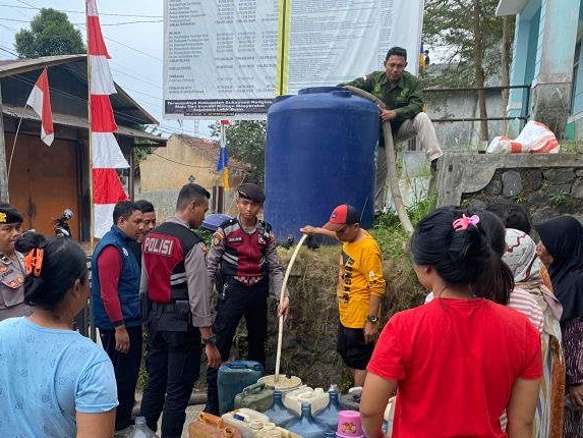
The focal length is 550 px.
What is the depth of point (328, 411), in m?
3.525
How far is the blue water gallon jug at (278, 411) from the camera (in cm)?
359.4
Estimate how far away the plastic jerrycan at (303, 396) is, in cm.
364.1
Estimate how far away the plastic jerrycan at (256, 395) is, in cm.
376.8
